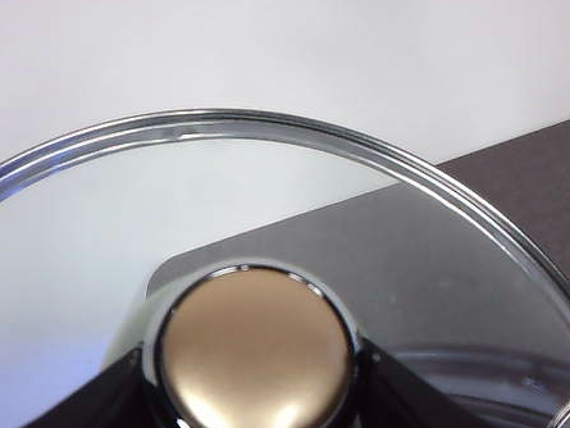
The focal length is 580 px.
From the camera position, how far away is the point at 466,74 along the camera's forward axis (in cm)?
74.9

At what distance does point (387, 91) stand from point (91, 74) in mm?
383

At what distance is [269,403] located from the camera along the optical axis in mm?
101

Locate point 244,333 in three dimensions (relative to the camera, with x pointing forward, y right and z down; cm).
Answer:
(10.9, -0.8, 2.3)

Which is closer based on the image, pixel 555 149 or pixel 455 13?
pixel 455 13

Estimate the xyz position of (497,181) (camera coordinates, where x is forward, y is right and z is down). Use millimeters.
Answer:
(775, 275, -42)

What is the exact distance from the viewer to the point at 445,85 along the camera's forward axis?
2.484ft

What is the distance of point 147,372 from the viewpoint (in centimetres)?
10.9

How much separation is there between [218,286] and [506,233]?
13.8 centimetres

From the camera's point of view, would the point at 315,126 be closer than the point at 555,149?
Yes

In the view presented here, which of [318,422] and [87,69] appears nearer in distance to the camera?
[318,422]

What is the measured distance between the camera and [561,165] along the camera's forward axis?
74.9 centimetres

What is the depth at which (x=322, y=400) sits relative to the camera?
0.334ft

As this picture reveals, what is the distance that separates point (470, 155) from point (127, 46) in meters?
0.486

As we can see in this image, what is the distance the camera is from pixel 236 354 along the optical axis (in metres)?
0.106

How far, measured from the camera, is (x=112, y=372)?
0.363ft

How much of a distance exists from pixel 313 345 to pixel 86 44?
2.446 ft
